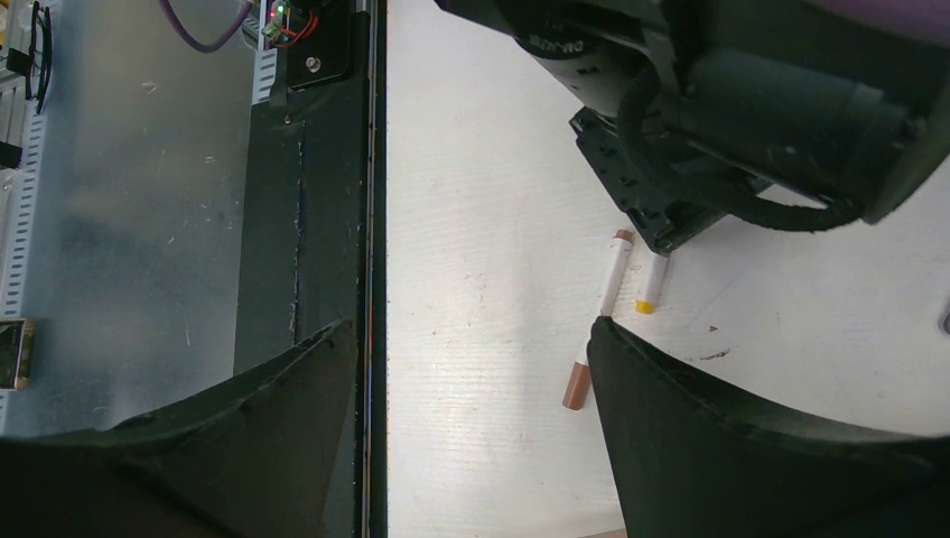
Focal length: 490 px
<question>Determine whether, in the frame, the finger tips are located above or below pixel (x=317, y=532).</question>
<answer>The finger tips appear above pixel (x=317, y=532) in the frame.</answer>
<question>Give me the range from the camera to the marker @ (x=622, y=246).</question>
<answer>From the viewpoint of this photo, the marker @ (x=622, y=246) is 0.320 m away.</answer>
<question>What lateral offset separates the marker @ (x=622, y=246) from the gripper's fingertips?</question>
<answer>The arm's lateral step to align the jaws with the marker @ (x=622, y=246) is 0.098 m to the right.</answer>
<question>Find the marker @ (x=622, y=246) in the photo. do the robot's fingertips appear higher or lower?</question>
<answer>The robot's fingertips are lower in the photo.</answer>
